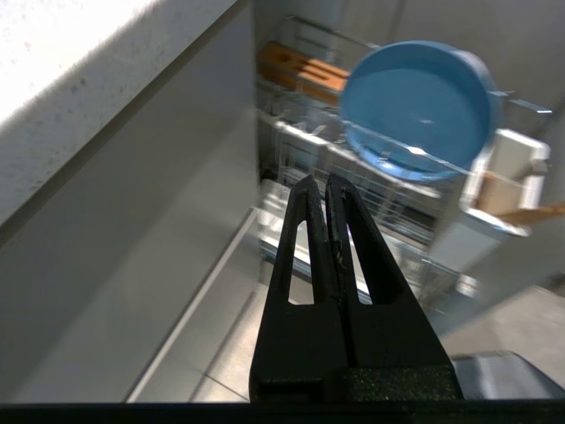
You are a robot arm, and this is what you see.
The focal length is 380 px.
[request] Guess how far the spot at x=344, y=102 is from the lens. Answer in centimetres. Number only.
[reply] 54.0
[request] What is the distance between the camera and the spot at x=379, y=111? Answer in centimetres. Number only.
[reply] 54.1
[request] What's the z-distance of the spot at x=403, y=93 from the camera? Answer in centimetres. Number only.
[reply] 52.2
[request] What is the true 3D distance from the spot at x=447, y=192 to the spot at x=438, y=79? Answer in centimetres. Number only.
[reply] 15.4
